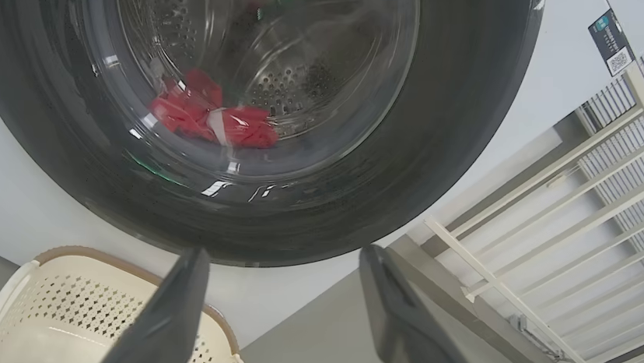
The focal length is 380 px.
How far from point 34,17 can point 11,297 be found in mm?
268

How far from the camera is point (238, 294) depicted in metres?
0.538

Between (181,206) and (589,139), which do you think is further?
(589,139)

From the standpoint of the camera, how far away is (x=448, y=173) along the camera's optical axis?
0.395 metres

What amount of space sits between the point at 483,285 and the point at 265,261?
5.577ft

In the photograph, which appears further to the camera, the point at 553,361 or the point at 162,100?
the point at 553,361

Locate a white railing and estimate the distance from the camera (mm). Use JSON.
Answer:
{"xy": [561, 234], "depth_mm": 1728}

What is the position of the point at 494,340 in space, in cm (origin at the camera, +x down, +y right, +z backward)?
(76.2, 82.9, -181.1)

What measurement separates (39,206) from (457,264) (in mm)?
1814

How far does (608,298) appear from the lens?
6.326 ft

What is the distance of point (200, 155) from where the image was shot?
1.445 ft

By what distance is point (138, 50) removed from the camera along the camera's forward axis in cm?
40.7

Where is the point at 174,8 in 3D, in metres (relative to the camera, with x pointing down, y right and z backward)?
(-0.184, -0.156, -0.406)

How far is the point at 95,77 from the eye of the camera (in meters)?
0.366

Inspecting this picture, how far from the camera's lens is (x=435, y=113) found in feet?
1.235

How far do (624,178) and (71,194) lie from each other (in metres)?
1.881

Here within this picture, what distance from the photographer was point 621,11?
38.2 cm

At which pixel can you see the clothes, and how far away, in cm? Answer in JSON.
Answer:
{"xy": [190, 110], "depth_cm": 45.0}
